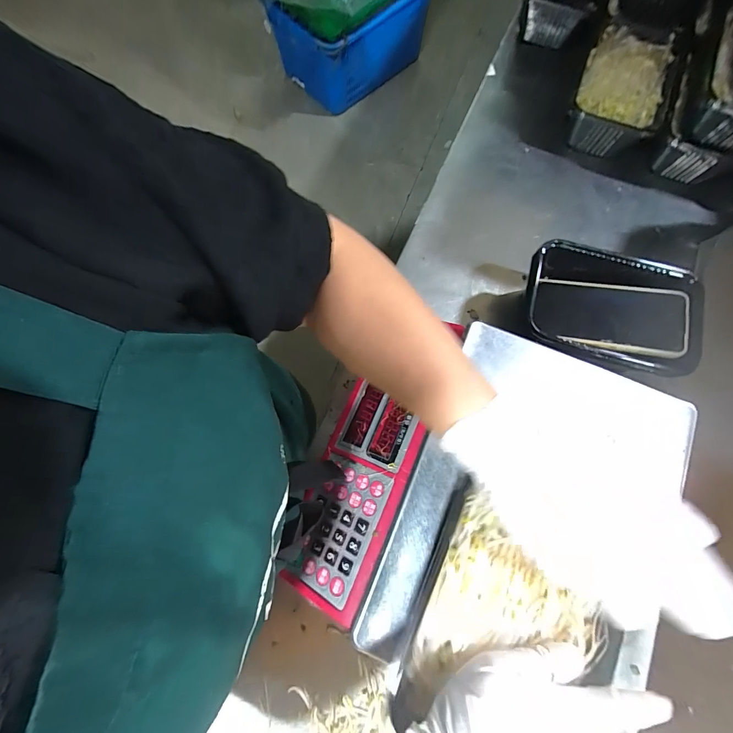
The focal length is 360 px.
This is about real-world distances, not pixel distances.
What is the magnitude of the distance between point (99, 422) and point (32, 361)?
0.100ft

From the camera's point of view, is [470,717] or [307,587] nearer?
[470,717]

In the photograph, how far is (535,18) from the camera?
1.756 ft

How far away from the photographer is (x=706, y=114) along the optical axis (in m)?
0.412

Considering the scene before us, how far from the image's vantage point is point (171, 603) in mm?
153

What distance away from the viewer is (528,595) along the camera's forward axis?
0.233 meters

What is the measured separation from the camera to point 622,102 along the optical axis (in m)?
0.465

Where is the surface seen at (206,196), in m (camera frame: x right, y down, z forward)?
(-0.080, -0.085, 0.179)

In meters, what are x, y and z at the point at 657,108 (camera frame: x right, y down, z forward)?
(0.384, -0.341, 0.471)

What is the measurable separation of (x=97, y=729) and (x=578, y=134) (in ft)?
2.330

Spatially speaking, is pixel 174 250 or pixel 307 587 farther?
pixel 307 587

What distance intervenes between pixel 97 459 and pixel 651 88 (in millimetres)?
710

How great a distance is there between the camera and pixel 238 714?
0.371 metres

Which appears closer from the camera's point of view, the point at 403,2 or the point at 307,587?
the point at 307,587

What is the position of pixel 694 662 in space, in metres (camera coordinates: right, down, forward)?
(0.240, 0.216, 0.261)

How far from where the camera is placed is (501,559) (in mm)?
238

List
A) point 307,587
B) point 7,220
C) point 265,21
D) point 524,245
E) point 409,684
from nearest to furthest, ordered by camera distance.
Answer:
point 7,220
point 409,684
point 307,587
point 524,245
point 265,21

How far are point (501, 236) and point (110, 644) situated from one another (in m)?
0.537

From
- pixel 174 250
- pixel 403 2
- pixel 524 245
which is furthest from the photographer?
pixel 403 2

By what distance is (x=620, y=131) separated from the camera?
47.2 centimetres

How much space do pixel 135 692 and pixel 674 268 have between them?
0.553 meters

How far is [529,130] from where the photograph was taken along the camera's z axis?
1.832 ft

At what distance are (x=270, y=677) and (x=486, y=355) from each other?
38.6 centimetres
